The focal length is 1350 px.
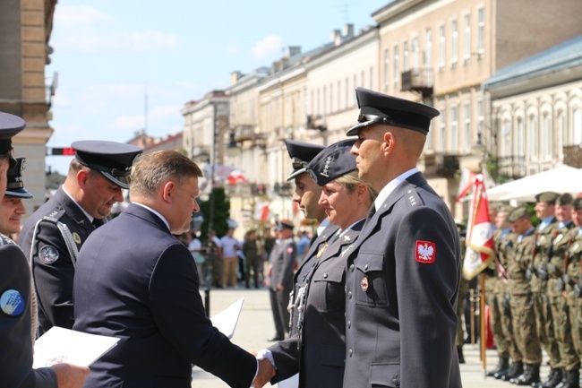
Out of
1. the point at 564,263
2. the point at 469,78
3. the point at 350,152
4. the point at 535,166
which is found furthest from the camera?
the point at 469,78

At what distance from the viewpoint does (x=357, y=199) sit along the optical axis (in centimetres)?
687

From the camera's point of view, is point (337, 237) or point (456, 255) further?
point (337, 237)

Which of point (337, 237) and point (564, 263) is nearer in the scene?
point (337, 237)

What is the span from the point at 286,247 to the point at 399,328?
1736cm

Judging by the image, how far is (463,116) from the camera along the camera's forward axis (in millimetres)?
57531

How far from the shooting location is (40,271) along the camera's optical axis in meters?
6.98

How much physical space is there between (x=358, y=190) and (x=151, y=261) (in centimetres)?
149

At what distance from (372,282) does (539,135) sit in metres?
43.5

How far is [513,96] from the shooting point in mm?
50594

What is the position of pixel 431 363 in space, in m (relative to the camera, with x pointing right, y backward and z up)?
(0.55, -5.30, -0.66)

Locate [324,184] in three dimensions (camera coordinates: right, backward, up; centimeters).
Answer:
(17, -701, 5)

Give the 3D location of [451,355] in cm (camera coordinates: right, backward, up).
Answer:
(65, -544, -65)

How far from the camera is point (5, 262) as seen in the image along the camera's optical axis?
421 cm

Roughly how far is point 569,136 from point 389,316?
40792 mm

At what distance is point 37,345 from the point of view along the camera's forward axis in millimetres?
4809

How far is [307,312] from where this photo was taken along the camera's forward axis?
21.6ft

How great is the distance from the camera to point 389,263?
557 centimetres

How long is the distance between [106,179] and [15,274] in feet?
10.6

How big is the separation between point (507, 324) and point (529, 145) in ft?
110

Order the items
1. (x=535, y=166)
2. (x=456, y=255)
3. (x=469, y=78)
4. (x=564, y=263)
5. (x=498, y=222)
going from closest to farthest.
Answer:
(x=456, y=255)
(x=564, y=263)
(x=498, y=222)
(x=535, y=166)
(x=469, y=78)

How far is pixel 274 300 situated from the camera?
23281 millimetres

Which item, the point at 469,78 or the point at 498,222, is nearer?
the point at 498,222
